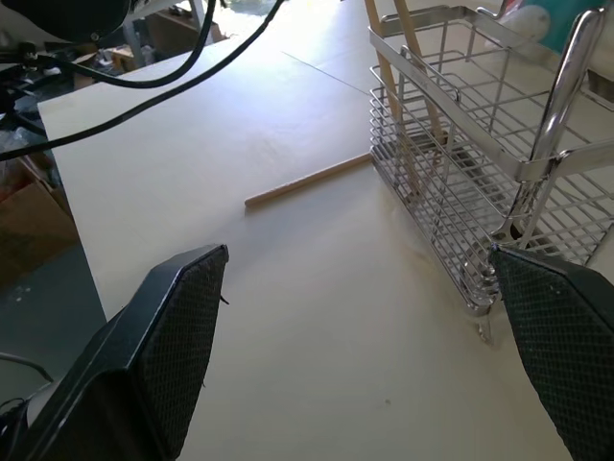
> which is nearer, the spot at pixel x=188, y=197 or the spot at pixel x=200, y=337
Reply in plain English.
The spot at pixel x=200, y=337 is the nearer one.
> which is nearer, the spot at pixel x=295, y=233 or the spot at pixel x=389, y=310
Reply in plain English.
The spot at pixel x=389, y=310 is the nearer one.
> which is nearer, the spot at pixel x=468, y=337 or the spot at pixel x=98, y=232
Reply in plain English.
The spot at pixel x=468, y=337 is the nearer one.
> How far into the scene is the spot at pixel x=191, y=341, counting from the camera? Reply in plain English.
Somewhere near 2.9 inches.
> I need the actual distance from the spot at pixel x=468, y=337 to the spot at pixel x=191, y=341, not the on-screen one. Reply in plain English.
The distance is about 8.8 inches.
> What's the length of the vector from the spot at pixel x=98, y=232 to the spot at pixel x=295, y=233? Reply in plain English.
8.1 inches
